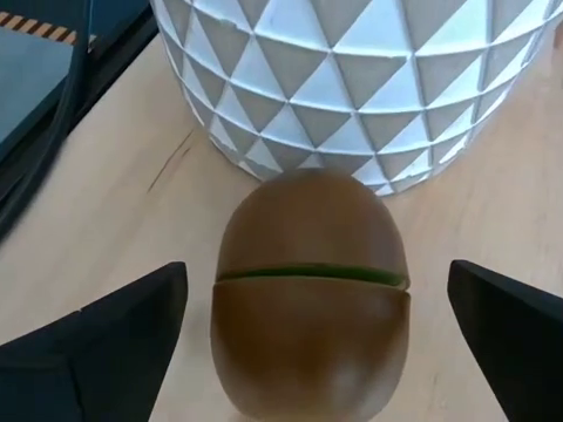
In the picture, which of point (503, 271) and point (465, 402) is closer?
point (465, 402)

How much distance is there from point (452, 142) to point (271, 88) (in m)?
0.065

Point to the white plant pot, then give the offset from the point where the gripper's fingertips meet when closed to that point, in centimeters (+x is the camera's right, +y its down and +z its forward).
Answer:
[355,82], offset (0.5, -4.9, -2.0)

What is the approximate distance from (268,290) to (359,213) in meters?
0.029

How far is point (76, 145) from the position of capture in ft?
0.530

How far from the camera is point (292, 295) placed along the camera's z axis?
82 mm

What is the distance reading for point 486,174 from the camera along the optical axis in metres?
0.156

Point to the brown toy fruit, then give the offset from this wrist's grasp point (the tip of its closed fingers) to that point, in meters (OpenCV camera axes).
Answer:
[309,287], offset (-0.006, -0.003, -0.026)

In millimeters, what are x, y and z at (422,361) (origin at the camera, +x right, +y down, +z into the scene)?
(45, 48, 121)

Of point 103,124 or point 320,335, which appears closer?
point 320,335

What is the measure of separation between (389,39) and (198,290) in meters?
0.097

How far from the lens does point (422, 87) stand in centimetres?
9.2

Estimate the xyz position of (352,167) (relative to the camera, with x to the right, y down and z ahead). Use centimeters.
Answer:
(2.2, -1.4, 12.0)

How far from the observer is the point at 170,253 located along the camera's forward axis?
139 mm

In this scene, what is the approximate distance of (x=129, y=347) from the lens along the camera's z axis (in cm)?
7.6

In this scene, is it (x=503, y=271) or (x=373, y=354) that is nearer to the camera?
(x=373, y=354)

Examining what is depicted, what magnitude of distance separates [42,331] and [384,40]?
0.086m

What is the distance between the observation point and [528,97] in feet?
0.578

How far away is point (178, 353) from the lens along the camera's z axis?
0.123m
